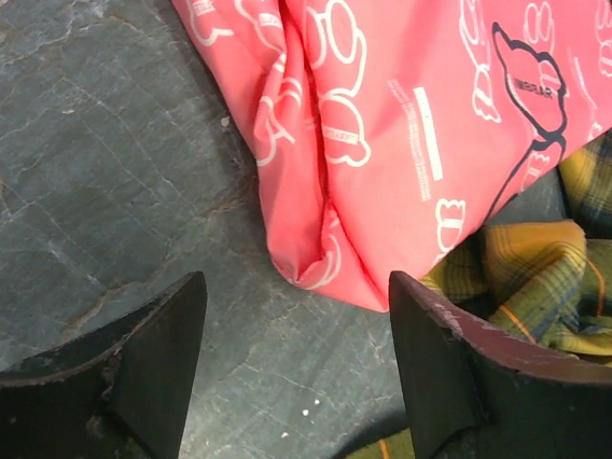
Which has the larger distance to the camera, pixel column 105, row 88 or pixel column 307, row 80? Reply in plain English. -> Pixel column 307, row 80, by depth.
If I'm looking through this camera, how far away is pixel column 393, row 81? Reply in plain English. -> About 17.5 cm.
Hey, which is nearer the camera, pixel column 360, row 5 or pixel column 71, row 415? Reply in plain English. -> Pixel column 71, row 415 is nearer the lens.
